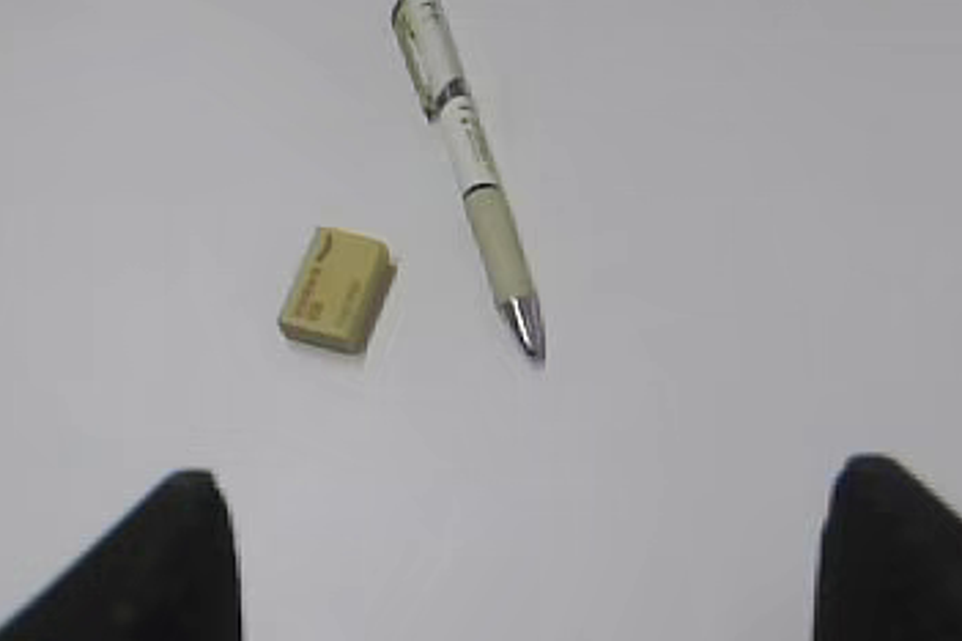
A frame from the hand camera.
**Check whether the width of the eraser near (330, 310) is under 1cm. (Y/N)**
N

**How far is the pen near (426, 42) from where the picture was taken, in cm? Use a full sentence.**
The distance between the lens and the pen near (426, 42) is 41.6cm.

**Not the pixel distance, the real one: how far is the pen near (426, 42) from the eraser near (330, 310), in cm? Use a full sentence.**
The vector from the pen near (426, 42) to the eraser near (330, 310) has a length of 9.8cm.

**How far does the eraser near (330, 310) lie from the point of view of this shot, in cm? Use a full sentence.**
The eraser near (330, 310) appears at a camera distance of 36.8cm.

